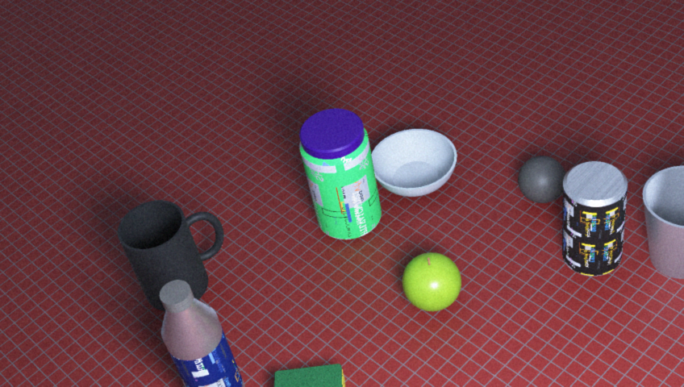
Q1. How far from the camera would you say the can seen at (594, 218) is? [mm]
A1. 1030 mm

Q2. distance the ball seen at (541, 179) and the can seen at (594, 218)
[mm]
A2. 131 mm

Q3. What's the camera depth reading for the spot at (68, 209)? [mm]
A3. 1309 mm

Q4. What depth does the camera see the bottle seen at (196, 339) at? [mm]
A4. 958 mm

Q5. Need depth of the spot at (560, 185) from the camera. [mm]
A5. 1157 mm

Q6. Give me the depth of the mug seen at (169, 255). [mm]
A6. 1097 mm

